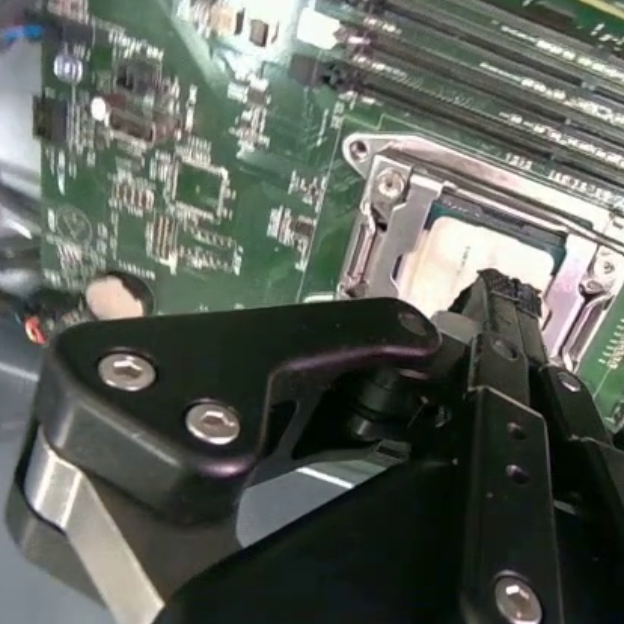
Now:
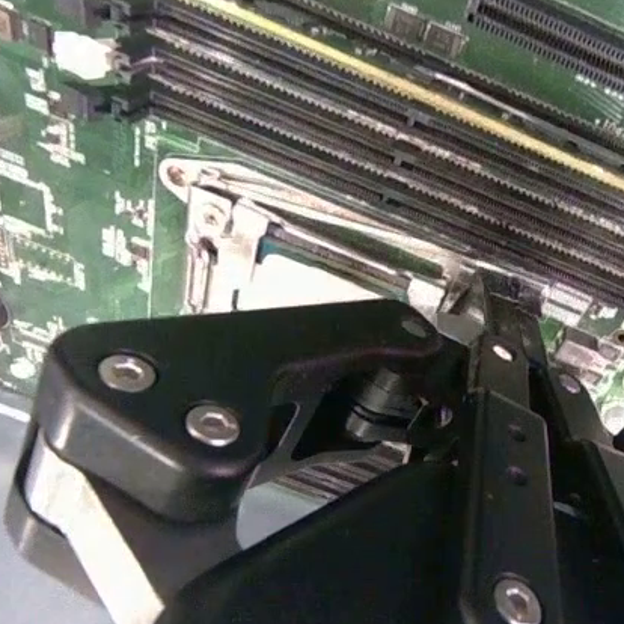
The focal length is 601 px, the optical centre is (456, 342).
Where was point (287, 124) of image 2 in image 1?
[469, 92]
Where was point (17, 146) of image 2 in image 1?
[208, 134]
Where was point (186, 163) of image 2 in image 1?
[368, 138]
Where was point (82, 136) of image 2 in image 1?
[272, 120]
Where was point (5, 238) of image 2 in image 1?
[172, 227]
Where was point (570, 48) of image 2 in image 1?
out of view
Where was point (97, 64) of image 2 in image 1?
[332, 34]
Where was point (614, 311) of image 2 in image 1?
out of view
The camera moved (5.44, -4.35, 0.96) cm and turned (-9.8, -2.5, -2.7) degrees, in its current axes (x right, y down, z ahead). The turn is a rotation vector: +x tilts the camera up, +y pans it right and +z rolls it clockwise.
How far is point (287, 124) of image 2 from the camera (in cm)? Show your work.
In image 1: (469, 92)
Lens distortion: small
Corrected for the turn = (469, 92) rotated by (9.8, 2.5, 2.7) degrees = (513, -38)
Parallax in x = 513 - 287 = 226 px
Pixels from centre = 513 - 456 = 57 px
Depth = (focal length · move right - pixels from centre · move ahead) / parallax = (601 · 5.44 - 57 · 0.96) / 226 = (3269.44 - 54.72) / 226 = 3214.72 / 226 = 14.2 cm
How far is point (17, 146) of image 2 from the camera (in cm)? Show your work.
In image 1: (208, 134)
Lens distortion: too large to triangulate
Depth ≈ 15.8 cm
